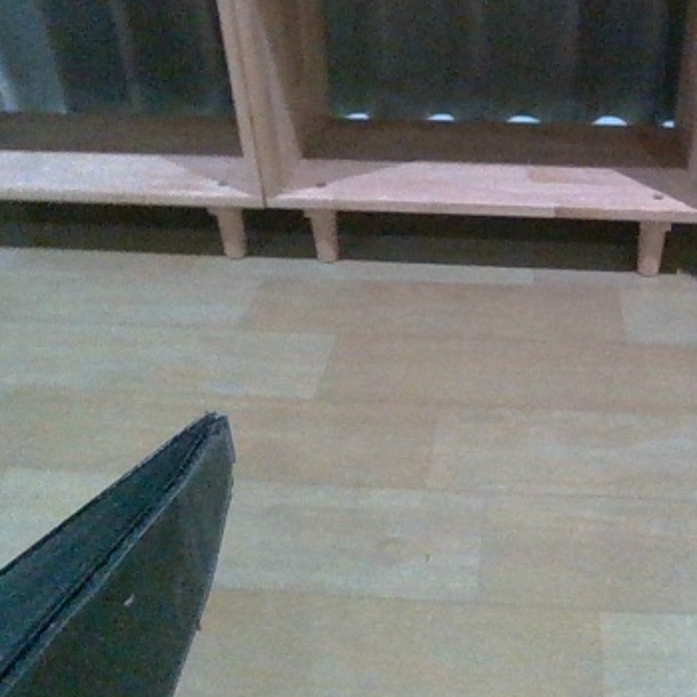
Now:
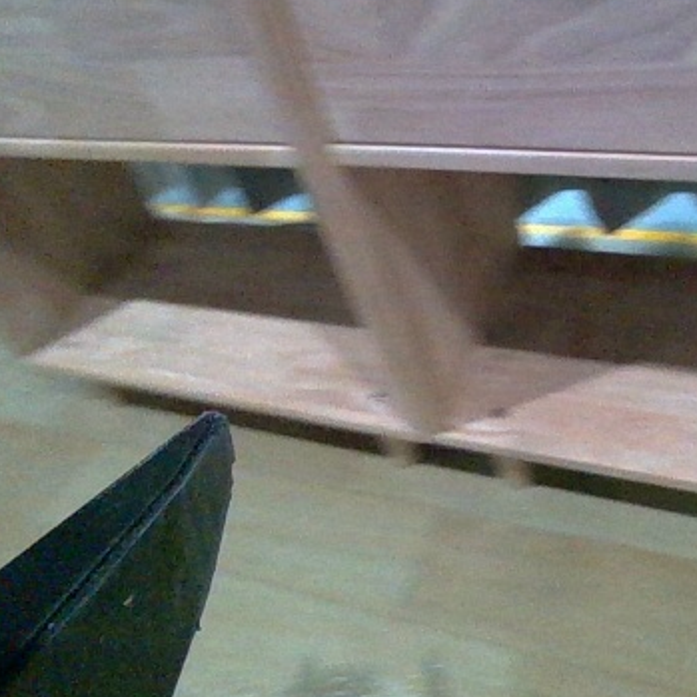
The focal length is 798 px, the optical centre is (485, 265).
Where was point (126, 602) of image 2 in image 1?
on the gripper
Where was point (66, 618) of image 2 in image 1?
on the gripper
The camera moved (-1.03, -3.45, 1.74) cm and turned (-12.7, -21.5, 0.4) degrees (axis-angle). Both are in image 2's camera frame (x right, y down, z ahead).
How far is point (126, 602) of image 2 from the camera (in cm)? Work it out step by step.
Match in image 1: it moves with the camera, so can't triangulate
Depth by eye ≈ 7.6 cm
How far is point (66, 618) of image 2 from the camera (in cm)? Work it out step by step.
Match in image 1: it moves with the camera, so can't triangulate
Depth by eye ≈ 6.7 cm
